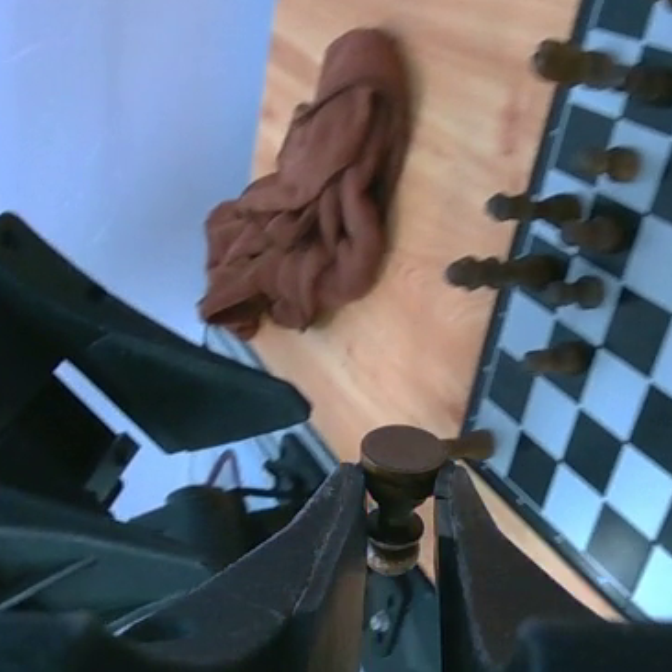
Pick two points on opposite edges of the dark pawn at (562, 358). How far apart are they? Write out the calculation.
True span ≈ 3.2 cm
Edges: (526, 358), (592, 358)
Apparent span = 592 - 526 = 66 px
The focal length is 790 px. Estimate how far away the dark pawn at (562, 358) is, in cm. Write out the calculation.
Distance = focal length · true span / apparent span = 790 · 3.2 / 66 = 38.3 cm
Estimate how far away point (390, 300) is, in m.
0.532
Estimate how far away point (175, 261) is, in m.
0.751
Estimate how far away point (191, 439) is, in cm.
28.0
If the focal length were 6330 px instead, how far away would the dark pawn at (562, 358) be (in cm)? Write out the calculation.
Distance = focal length · true span / apparent span = 6330 · 3.2 / 66 = 306.9 cm
